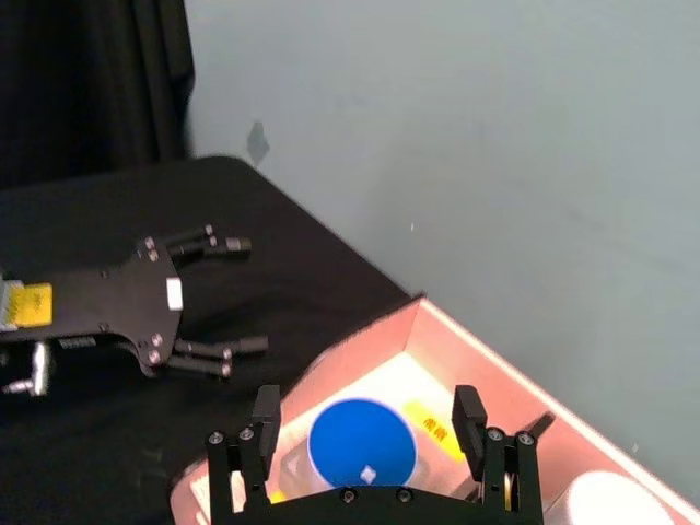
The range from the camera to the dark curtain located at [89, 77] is 29.5 inches.
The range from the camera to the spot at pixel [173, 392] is 14.7 inches.
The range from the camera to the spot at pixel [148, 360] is 9.8 inches.
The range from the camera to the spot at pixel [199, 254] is 12.0 inches.
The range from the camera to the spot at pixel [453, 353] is 11.4 inches.
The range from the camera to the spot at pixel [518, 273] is 16.0 inches.
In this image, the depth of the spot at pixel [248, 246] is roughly 12.3 inches.
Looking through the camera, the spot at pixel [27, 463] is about 12.2 inches away.
